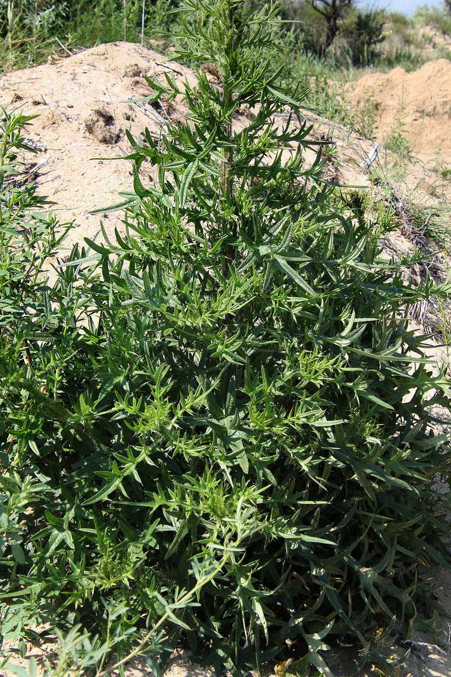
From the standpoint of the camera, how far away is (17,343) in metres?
1.67

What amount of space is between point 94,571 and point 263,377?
0.70m

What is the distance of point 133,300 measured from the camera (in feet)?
5.22

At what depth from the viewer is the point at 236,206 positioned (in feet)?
5.53

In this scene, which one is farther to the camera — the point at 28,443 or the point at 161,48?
the point at 161,48

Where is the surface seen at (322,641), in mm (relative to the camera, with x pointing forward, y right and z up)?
(2031, 328, -1022)

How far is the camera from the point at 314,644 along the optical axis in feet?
5.94

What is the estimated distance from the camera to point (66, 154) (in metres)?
3.61

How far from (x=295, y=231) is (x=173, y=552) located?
94cm

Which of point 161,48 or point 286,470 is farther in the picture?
point 161,48

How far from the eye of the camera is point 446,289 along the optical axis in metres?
1.96

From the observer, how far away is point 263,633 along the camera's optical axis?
1.91 m

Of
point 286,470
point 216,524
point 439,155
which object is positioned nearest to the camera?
point 216,524

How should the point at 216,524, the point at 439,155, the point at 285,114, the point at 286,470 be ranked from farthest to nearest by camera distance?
the point at 439,155, the point at 285,114, the point at 286,470, the point at 216,524

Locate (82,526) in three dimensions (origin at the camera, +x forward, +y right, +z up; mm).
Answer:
(1700, -403, -530)

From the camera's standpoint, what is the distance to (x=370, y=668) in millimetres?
2030

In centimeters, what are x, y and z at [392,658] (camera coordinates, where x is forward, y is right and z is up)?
(195, 54, -104)

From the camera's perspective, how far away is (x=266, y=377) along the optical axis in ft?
5.29

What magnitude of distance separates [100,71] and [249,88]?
3121 millimetres

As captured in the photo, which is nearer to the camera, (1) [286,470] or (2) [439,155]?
(1) [286,470]

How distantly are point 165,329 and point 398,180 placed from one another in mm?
3998

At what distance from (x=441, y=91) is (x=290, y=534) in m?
7.37

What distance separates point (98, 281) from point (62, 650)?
971mm
